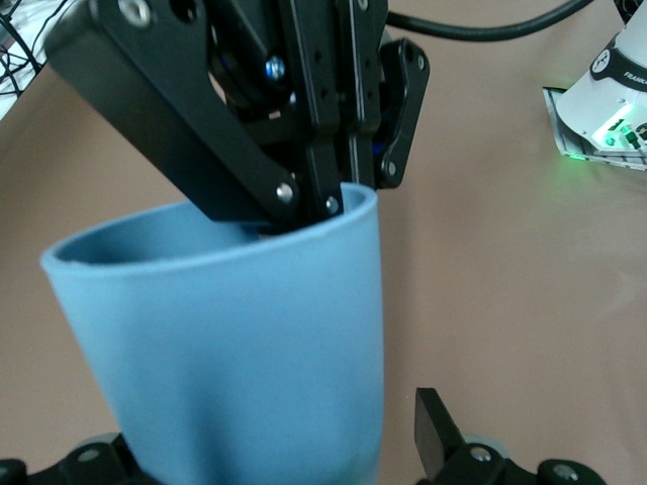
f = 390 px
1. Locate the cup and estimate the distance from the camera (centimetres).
(244, 345), 9.1 centimeters
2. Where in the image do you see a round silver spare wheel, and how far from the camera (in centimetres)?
No round silver spare wheel in this image
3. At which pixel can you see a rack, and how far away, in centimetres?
Rack not visible
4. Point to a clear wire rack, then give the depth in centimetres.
No clear wire rack visible
